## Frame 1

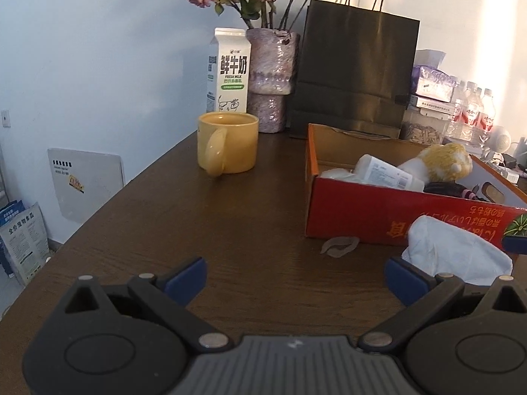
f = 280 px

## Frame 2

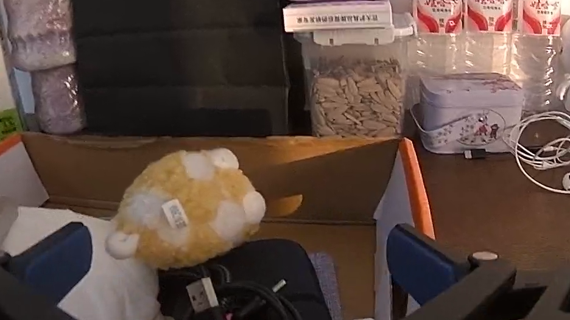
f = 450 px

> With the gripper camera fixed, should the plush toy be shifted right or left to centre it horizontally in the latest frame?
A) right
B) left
A
